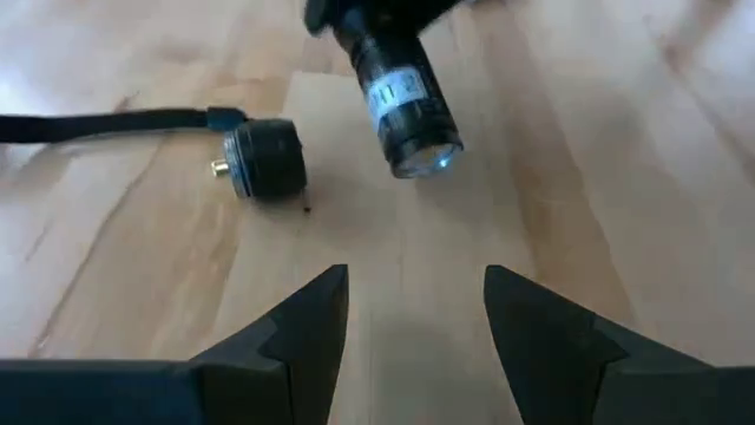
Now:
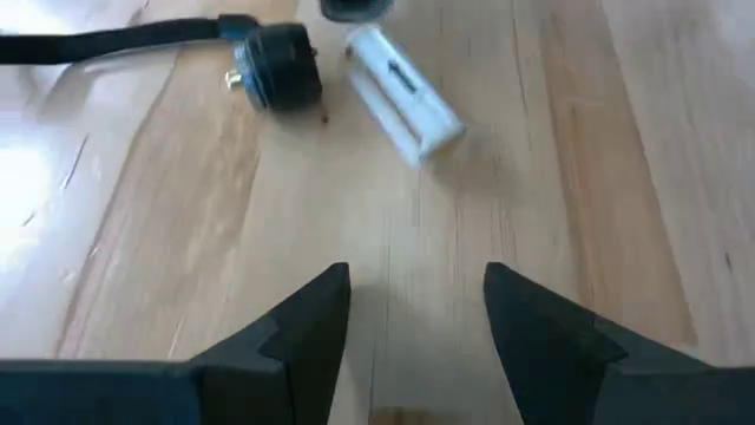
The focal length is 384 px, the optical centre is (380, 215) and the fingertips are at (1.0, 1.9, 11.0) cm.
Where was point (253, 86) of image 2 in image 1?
[238, 174]
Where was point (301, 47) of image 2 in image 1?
[289, 140]
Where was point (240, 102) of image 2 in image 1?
[222, 191]
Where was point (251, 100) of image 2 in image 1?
[235, 188]
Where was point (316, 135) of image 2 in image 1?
[299, 224]
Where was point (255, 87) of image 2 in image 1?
[240, 175]
